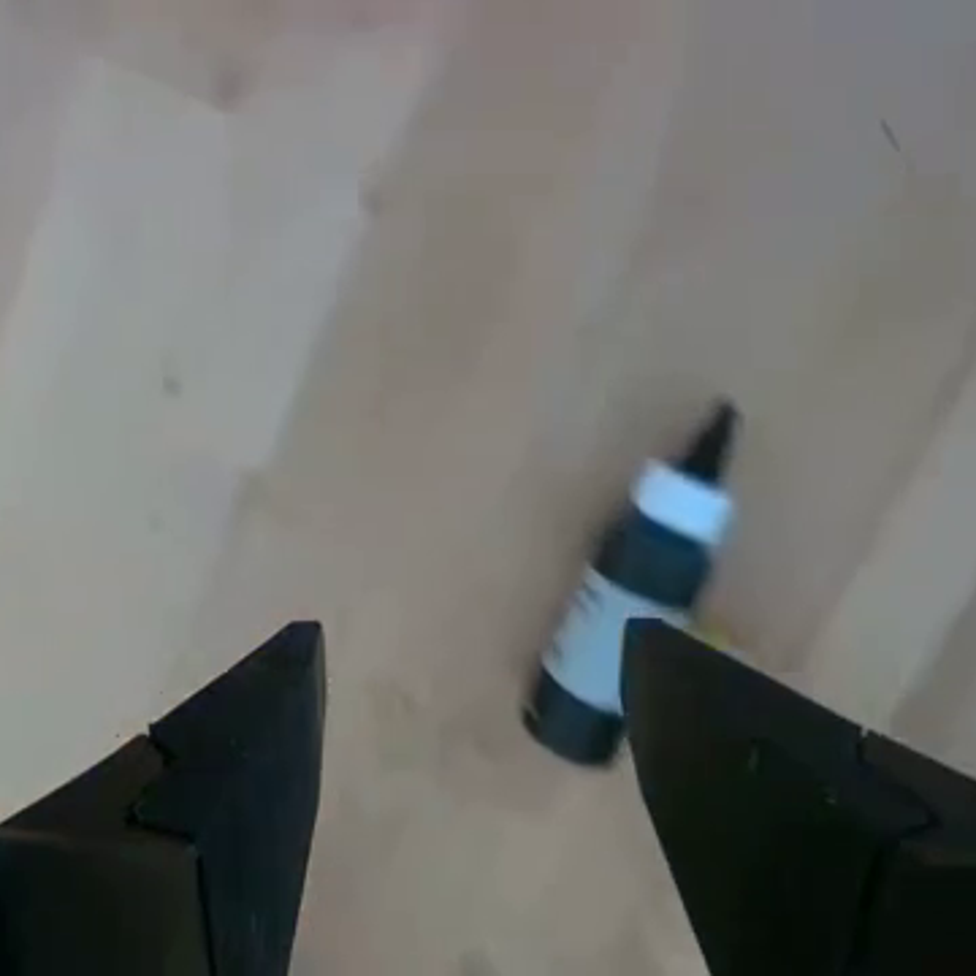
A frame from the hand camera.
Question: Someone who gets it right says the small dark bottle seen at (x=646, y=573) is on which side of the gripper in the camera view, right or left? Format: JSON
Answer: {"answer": "right"}

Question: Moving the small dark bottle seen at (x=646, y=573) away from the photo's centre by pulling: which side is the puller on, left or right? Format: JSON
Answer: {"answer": "right"}

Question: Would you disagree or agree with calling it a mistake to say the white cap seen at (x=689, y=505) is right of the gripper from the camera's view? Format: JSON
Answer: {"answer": "disagree"}

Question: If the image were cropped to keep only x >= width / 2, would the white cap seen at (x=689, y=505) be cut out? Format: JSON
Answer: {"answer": "no"}

